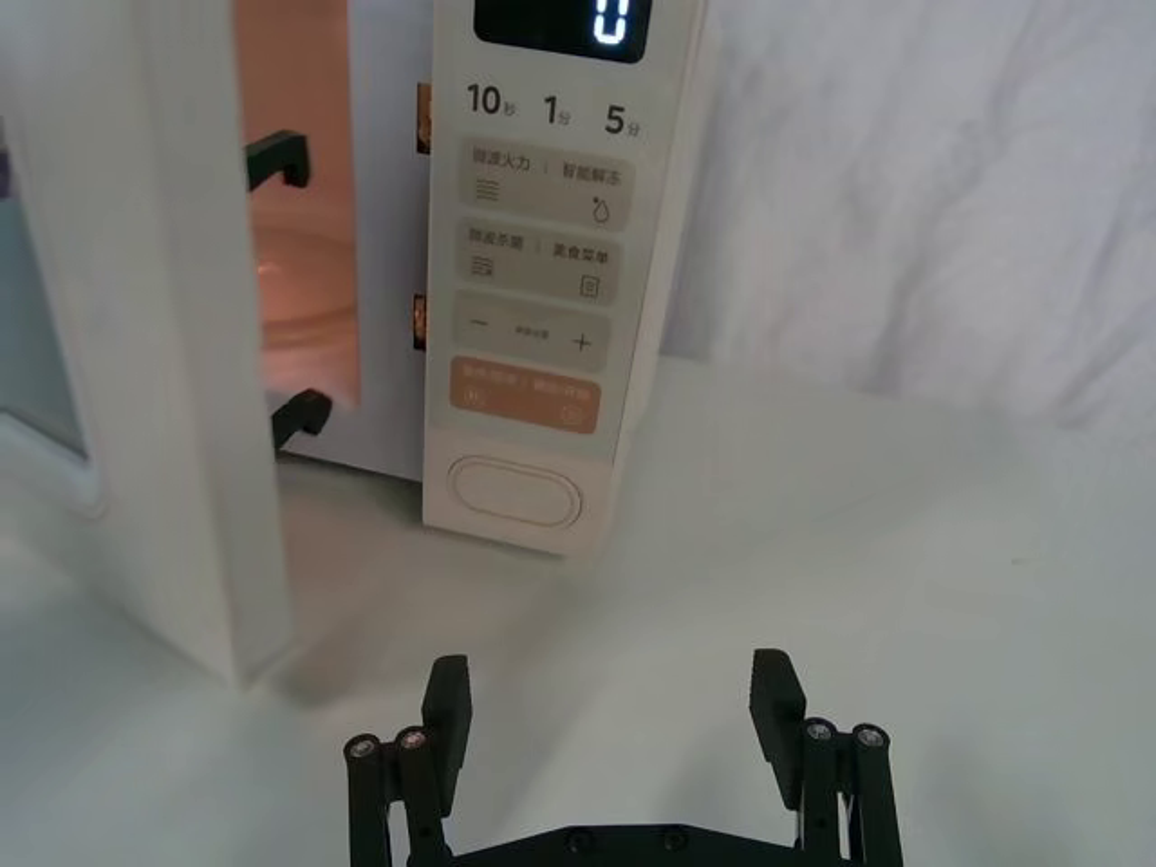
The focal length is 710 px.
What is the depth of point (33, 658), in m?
0.247
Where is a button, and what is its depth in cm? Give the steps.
Pixel: (499, 488)
Endpoints: (448, 477), (581, 506)
Size in pixels = √((581 − 448)² + (506 − 477)²) = 136 px
Real size ≈ 5.7 cm
Distance from the camera = focal length × real size ÷ size in pixels = 710 × 5.7 ÷ 136 = 29.8 cm
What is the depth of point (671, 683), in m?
0.277
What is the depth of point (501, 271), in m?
0.250
